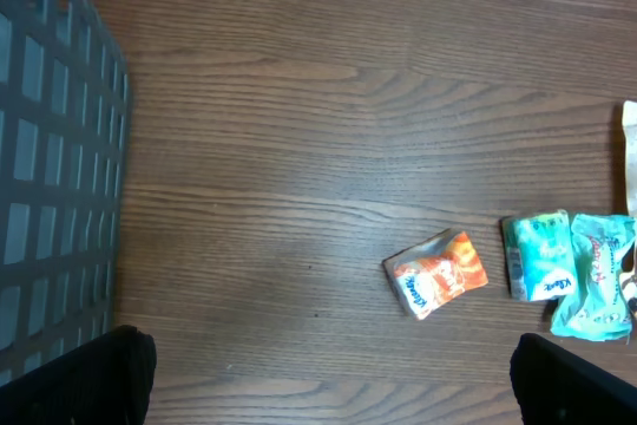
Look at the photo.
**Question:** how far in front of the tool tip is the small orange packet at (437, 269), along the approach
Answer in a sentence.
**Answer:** The axial distance from the jaws to the small orange packet at (437, 269) is 19.4 centimetres.

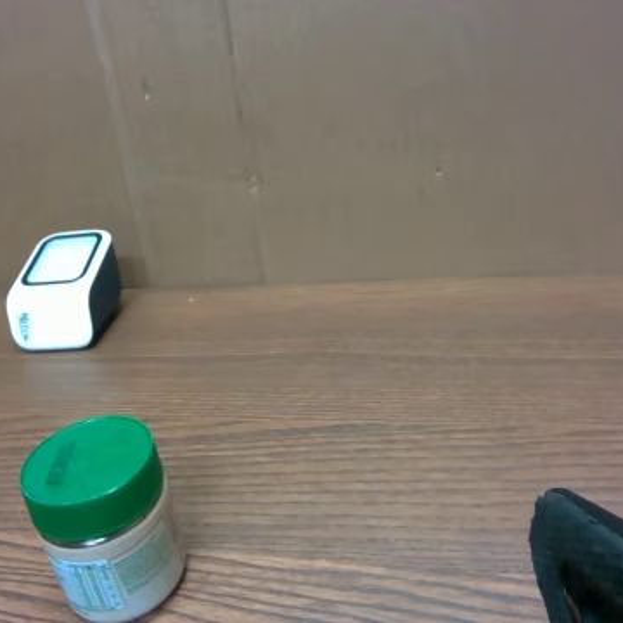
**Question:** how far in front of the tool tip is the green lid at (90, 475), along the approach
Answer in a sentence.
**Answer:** The axial distance from the jaws to the green lid at (90, 475) is 13.5 centimetres.

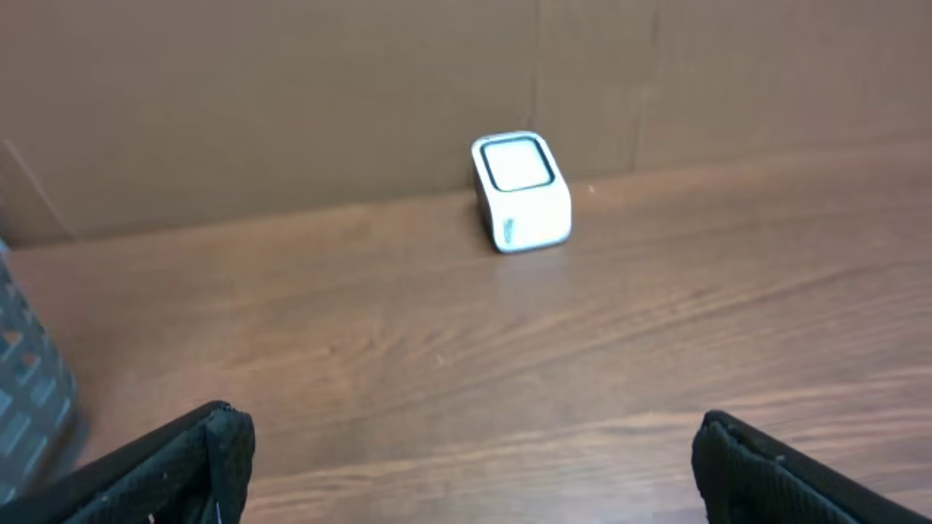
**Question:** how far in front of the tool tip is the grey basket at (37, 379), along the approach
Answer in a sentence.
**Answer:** The axial distance from the jaws to the grey basket at (37, 379) is 18.6 centimetres.

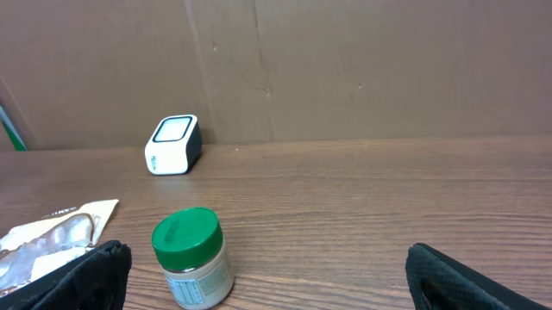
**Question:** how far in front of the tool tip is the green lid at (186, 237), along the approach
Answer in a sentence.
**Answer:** The axial distance from the jaws to the green lid at (186, 237) is 13.4 centimetres.

